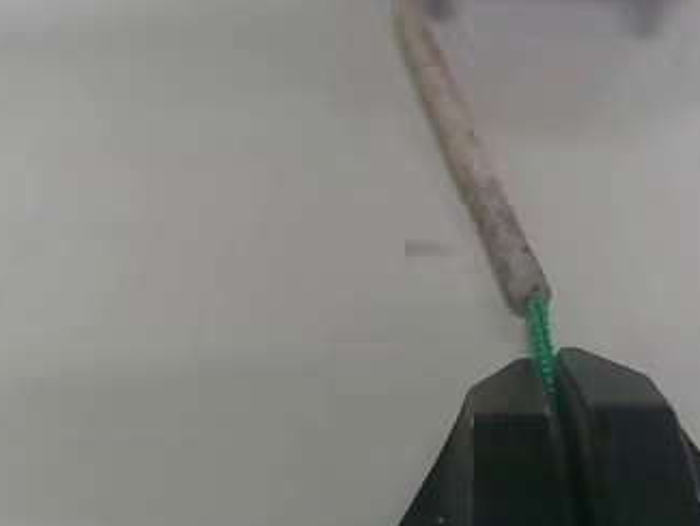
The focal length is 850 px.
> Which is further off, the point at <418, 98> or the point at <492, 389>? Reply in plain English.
Of the pair the point at <418, 98> and the point at <492, 389>, the one farther out is the point at <418, 98>.
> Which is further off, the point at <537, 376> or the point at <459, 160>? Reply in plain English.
Of the pair the point at <537, 376> and the point at <459, 160>, the one farther out is the point at <459, 160>.
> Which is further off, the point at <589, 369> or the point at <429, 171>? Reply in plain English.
Of the pair the point at <589, 369> and the point at <429, 171>, the one farther out is the point at <429, 171>.
